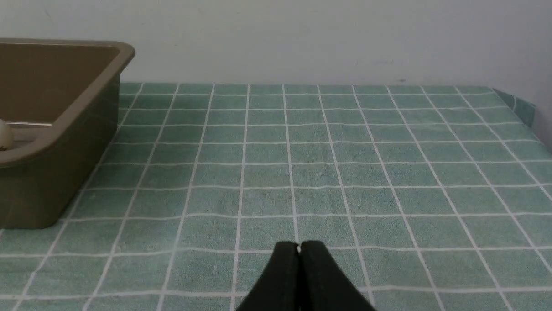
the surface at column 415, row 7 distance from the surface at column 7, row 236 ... 0.51 m
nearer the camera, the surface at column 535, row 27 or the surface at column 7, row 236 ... The surface at column 7, row 236
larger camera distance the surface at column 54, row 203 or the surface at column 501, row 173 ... The surface at column 501, row 173
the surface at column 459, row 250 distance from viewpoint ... 0.33 m
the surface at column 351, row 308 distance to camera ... 0.08 m
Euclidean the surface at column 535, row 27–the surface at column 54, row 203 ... 0.61 m
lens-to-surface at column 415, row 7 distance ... 0.54 m
